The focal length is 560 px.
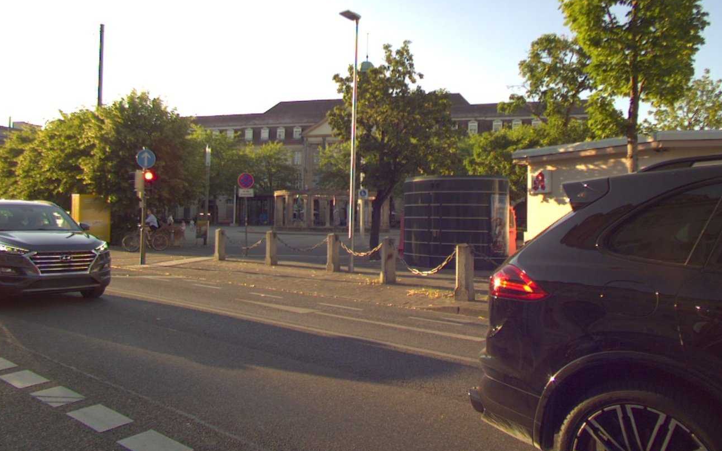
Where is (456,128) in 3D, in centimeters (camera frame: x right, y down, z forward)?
(356, -354, 2074)

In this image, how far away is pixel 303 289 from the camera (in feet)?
41.9

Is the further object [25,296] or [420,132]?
[420,132]

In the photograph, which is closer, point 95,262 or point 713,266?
point 713,266

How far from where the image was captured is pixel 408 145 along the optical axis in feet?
61.4

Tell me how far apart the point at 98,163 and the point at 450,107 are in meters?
16.3

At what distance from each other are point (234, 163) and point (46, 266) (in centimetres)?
7164

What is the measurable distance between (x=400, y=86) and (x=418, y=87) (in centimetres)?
195

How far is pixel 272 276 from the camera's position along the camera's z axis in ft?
49.4

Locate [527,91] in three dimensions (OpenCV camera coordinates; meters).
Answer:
(8.06, -6.31, 26.75)

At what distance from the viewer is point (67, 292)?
9.82 metres

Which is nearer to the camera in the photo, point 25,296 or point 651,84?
point 25,296

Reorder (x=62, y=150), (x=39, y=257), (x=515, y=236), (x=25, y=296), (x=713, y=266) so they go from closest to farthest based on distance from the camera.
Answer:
(x=713, y=266) < (x=515, y=236) < (x=39, y=257) < (x=25, y=296) < (x=62, y=150)

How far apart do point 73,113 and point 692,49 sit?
30.3 meters

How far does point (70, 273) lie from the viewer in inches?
344

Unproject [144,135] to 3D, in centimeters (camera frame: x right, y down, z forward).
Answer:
(-994, -400, 2513)

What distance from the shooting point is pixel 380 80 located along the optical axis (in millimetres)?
20544

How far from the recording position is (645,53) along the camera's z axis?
8.91m

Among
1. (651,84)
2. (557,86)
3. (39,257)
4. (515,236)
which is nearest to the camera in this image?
(515,236)

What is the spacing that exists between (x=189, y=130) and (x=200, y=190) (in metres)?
3.08

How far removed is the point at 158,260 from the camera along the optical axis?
20.2 metres

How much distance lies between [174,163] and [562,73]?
64.0ft

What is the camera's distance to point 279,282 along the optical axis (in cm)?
1382
